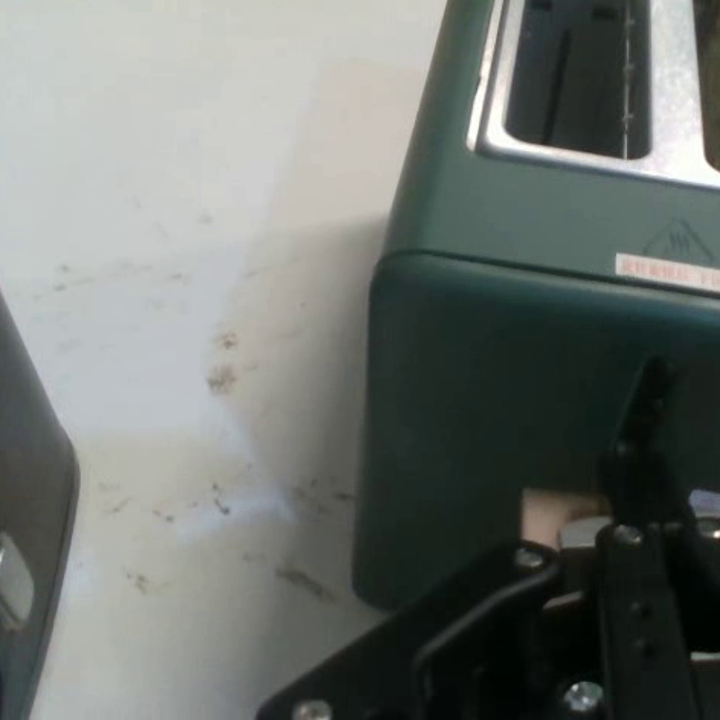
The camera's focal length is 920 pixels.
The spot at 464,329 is 0.142 m above the tabletop.
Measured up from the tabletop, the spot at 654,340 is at 0.148 m.
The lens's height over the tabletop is 0.283 m.
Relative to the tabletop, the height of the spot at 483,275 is 0.155 m.
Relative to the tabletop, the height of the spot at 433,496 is 0.076 m.
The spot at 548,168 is 0.158 m above the tabletop.
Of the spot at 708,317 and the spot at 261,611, the spot at 708,317 is higher.
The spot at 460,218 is 0.157 m above the tabletop.
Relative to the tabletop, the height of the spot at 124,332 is 0.000 m.
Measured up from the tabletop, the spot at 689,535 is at 0.163 m.
